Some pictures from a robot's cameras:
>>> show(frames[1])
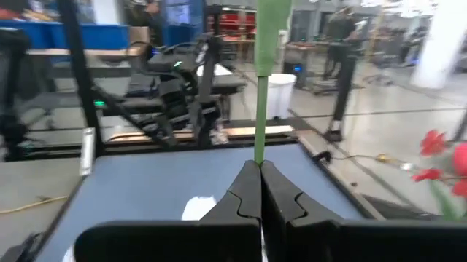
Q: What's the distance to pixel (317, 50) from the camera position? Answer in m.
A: 4.38 m
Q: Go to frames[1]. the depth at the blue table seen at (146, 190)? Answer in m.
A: 0.66 m
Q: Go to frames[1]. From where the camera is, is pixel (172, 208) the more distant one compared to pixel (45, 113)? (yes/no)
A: no
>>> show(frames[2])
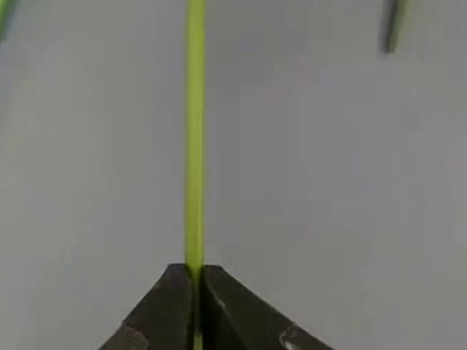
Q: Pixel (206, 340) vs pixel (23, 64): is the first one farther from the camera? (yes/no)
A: no
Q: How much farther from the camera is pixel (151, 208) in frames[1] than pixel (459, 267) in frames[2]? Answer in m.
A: 0.38 m
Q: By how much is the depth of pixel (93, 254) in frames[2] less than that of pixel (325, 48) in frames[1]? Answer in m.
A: 4.13 m
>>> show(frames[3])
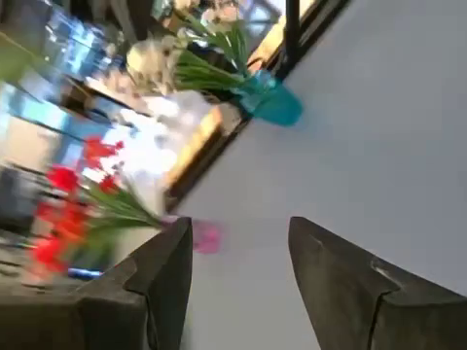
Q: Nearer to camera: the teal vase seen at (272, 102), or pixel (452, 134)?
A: pixel (452, 134)
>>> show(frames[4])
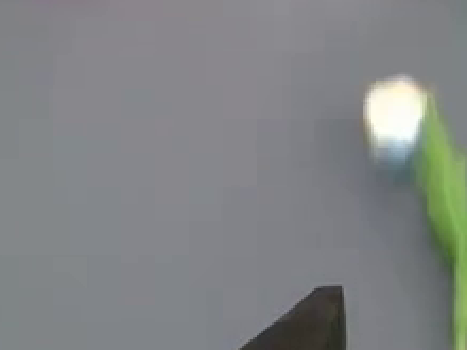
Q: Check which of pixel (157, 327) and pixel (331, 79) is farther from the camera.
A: pixel (331, 79)
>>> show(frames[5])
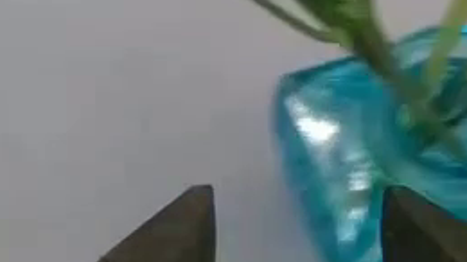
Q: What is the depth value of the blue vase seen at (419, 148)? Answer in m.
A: 0.16 m
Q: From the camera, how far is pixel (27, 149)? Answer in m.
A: 0.25 m
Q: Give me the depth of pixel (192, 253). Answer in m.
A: 0.08 m
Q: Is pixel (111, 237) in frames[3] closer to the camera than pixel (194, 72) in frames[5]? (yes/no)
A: no
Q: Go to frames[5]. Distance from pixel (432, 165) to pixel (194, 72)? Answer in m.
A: 0.14 m
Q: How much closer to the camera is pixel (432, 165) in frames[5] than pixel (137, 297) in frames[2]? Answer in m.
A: 0.03 m
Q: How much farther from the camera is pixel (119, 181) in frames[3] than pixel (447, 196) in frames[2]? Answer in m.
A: 0.31 m
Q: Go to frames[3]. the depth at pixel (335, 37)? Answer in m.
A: 0.56 m
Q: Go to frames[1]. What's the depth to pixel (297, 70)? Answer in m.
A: 4.61 m
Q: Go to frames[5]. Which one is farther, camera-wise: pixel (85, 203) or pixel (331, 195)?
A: pixel (85, 203)
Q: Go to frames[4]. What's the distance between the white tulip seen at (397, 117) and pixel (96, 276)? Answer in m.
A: 0.15 m
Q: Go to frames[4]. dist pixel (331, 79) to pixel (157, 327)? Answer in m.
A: 0.17 m
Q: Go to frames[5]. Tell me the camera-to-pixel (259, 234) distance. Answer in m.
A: 0.25 m
